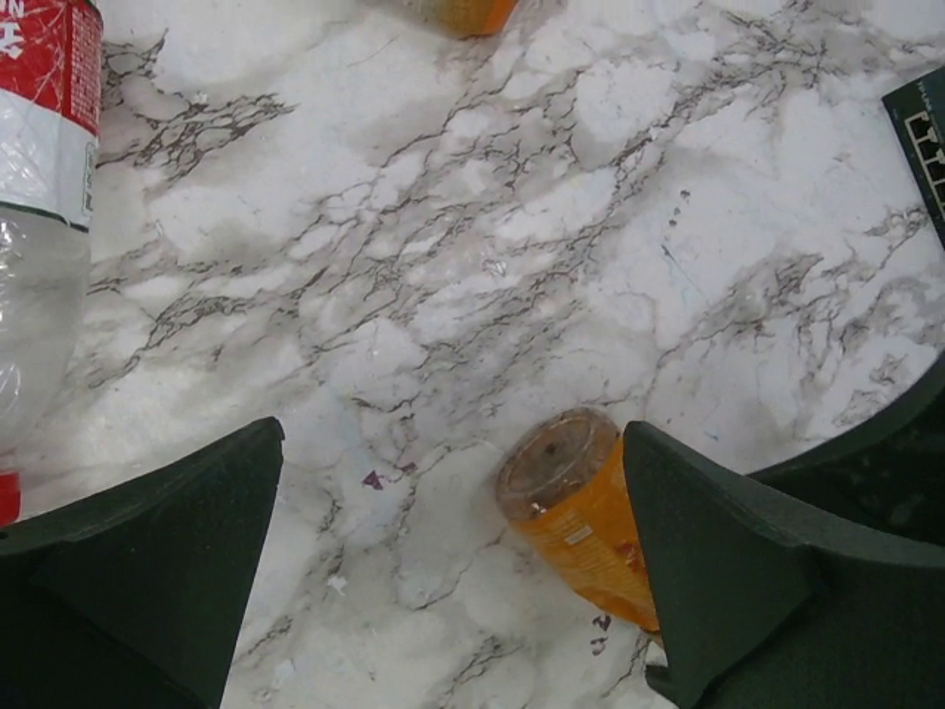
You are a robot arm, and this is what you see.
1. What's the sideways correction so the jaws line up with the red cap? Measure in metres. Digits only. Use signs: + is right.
-0.149
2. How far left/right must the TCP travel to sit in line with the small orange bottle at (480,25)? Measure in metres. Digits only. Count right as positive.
0.008
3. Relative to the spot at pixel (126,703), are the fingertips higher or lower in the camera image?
higher
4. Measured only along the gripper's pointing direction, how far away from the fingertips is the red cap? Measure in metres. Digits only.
0.011
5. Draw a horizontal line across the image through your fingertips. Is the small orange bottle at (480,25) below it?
no
